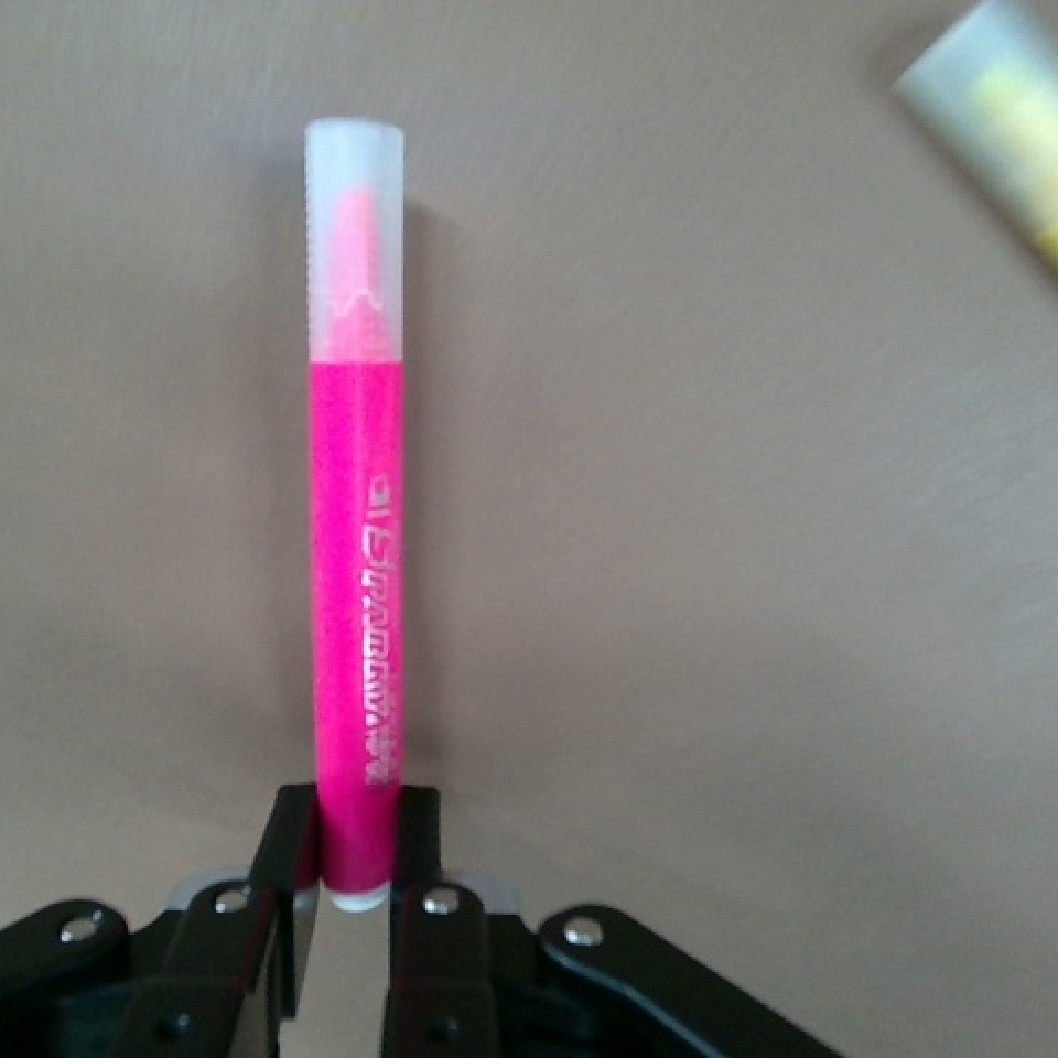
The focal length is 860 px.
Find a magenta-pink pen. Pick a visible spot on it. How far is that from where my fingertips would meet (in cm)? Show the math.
Where the fingertips would meet: pixel (363, 843), depth ~ 16.4 cm
Magenta-pink pen: pixel (353, 155), depth ~ 12.5 cm
Forward = object depth - fingertip depth = 12.5 - 16.4 = -3.9 cm
Right of the fingertips ~ 0.1 cm
Down from the fingertips ~ -11.5 cm
Straight-line distance = sqrt(forward**2 + right**2 + down**2) = sqrt((-3.9)**2 + 0.1**2 + (-11.5)**2) = 12.1 cm
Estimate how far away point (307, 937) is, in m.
0.145
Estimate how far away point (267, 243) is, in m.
0.152
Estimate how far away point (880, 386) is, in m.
0.149
